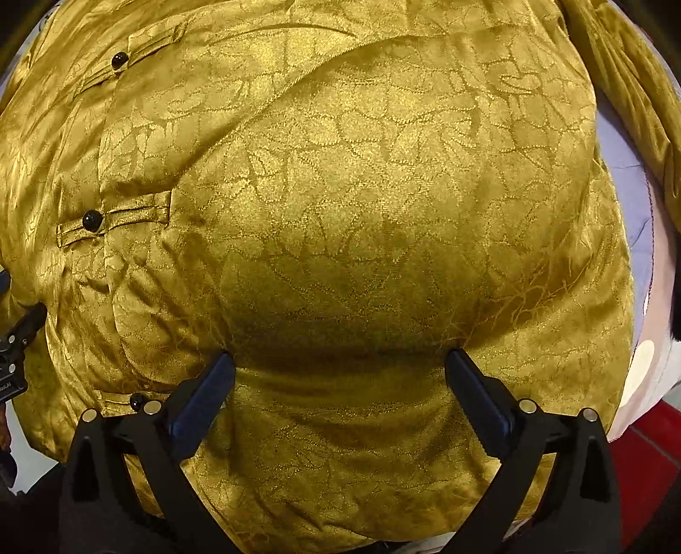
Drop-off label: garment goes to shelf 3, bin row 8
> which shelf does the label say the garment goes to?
The label says it goes to shelf 3.
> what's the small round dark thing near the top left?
a black button
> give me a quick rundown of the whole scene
A shiny gold patterned garment with dark round buttons fills most of the view, and two dark gripper fingers press into it from below. Lavender, pink and white fabric shows along the right side, with a red surface at the lower right. Part of another dark mechanical device pokes in at the left edge.
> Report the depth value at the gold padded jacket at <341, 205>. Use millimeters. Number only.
90
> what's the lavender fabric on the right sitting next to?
The lavender fabric is next to the right edge of the shiny gold garment, partly covered by it.
